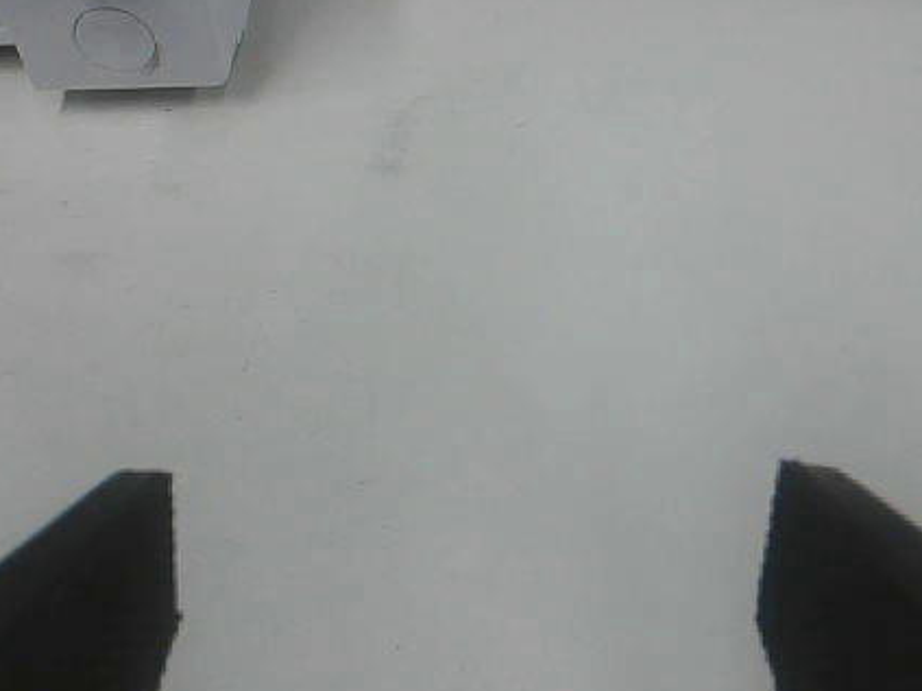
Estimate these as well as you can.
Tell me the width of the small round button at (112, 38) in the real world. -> roughly 35 millimeters
